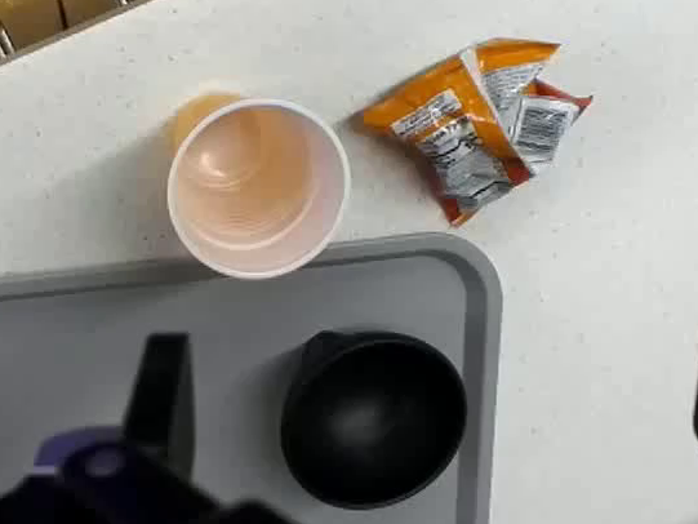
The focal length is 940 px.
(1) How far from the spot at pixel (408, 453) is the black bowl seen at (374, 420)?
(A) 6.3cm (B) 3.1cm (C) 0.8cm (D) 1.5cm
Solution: B
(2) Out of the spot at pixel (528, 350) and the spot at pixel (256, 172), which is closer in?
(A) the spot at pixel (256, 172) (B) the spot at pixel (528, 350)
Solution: A
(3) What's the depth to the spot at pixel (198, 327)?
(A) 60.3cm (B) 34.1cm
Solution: A
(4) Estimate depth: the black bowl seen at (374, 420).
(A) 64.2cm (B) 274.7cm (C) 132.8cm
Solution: A
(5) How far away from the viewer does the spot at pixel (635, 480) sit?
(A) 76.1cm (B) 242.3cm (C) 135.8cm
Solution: A
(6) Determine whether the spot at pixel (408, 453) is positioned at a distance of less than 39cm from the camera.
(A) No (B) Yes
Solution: A
